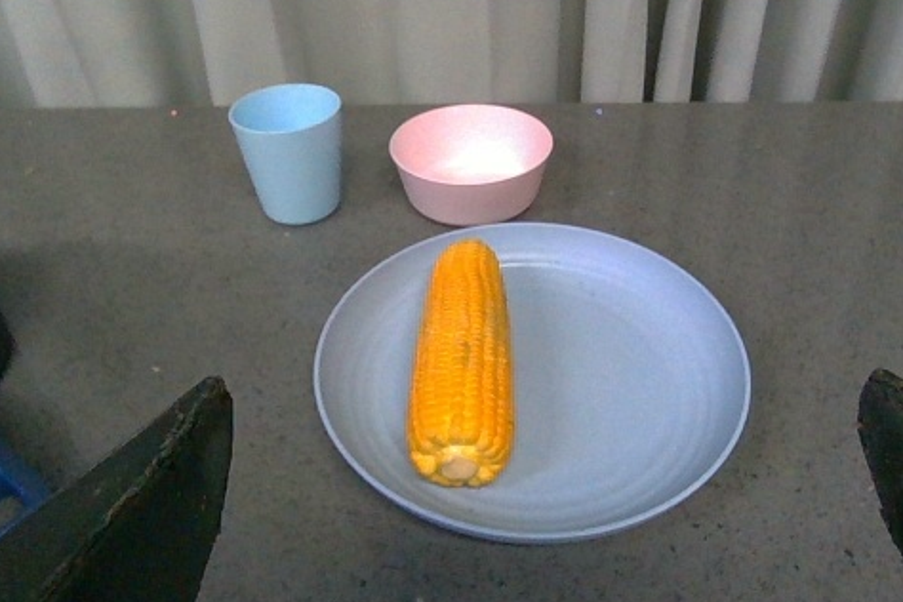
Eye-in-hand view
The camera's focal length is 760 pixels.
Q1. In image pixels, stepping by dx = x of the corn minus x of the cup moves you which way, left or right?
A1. right

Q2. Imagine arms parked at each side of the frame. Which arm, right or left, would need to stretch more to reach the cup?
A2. right

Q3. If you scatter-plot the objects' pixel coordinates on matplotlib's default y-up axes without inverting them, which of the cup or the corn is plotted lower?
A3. the cup

